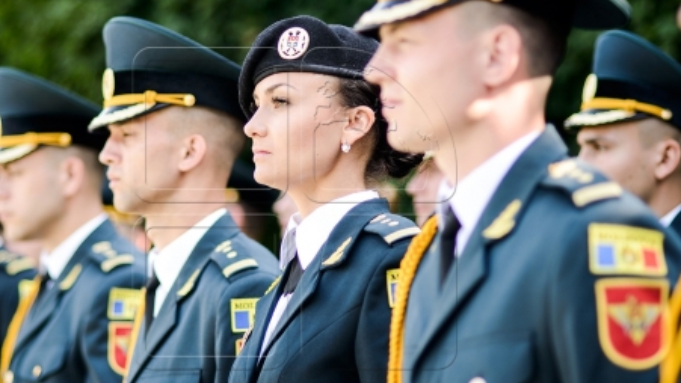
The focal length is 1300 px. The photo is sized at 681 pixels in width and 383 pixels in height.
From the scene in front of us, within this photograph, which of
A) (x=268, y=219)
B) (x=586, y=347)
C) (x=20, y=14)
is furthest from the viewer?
(x=20, y=14)

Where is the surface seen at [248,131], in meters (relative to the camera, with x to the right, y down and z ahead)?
(-0.28, -0.18, 3.90)

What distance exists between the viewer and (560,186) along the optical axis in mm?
2717

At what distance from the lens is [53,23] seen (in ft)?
35.5

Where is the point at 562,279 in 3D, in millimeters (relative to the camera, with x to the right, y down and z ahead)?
(433, 172, 2554)

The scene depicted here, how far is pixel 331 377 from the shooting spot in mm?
3533

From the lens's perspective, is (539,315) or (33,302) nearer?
(539,315)

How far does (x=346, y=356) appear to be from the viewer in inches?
139

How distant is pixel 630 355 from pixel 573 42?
5.74m

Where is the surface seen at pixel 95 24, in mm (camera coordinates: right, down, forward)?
(-1973, -1346, 10403)

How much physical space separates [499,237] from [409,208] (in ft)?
9.45

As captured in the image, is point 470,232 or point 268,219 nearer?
point 470,232

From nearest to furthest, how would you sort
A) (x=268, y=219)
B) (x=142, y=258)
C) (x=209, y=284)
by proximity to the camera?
1. (x=209, y=284)
2. (x=142, y=258)
3. (x=268, y=219)

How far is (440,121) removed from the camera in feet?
9.55

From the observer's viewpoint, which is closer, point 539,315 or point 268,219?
point 539,315

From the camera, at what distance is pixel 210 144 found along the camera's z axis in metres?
4.71

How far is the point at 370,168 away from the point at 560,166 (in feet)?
4.11

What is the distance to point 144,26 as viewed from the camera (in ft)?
15.7

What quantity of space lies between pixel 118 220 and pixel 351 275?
5.04 metres

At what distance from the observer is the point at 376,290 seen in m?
3.55

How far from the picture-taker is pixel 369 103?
395 cm

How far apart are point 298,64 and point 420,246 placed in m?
0.99

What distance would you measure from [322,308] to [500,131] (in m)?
0.93
